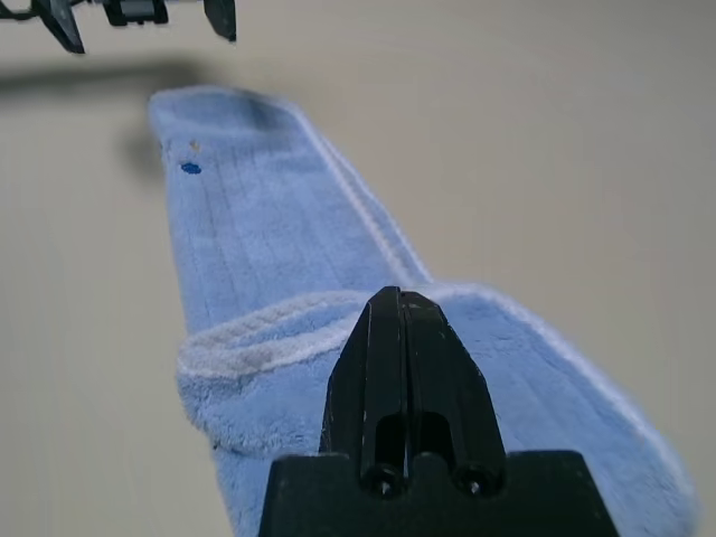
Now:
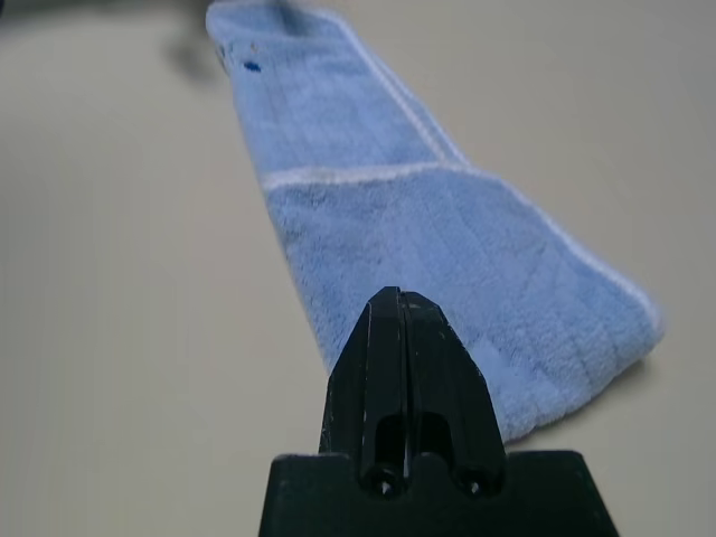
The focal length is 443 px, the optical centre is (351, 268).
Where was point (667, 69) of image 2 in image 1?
[635, 163]
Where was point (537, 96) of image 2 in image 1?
[507, 195]
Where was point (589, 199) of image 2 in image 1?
[571, 322]
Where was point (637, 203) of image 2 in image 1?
[624, 324]
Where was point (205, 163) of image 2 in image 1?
[124, 288]
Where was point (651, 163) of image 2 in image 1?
[634, 274]
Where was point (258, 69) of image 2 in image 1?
[198, 171]
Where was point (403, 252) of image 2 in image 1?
hidden
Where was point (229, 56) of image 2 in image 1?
[167, 155]
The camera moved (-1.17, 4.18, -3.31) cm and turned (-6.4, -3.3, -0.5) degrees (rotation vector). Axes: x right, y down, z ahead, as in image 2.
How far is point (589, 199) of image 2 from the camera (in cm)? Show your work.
Match in image 1: (571, 322)
Lens distortion: small
With the camera's turn undone = (571, 322) rotated by (6.4, 3.3, 0.5) degrees = (602, 275)
Shift in y = 275 - 199 = 76 px
Pixels from centre = 275 - 268 = 7 px
Depth = (focal length * move down - pixels from centre * move ahead) / shift = (443 * 4.18 - 7 * (-3.31)) / 76 = (1851.74 - (-23.17)) / 76 = 1874.91 / 76 = 24.7 cm
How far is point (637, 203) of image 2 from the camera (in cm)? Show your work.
Match in image 1: (624, 324)
Lens distortion: small
With the camera's turn undone = (624, 324) rotated by (6.4, 3.3, 0.5) degrees = (658, 278)
Shift in y = 278 - 203 = 75 px
Pixels from centre = 278 - 268 = 10 px
Depth = (focal length * move down - pixels from centre * move ahead) / shift = (443 * 4.18 - 10 * (-3.31)) / 75 = (1851.74 - (-33.1)) / 75 = 1884.84 / 75 = 25.1 cm
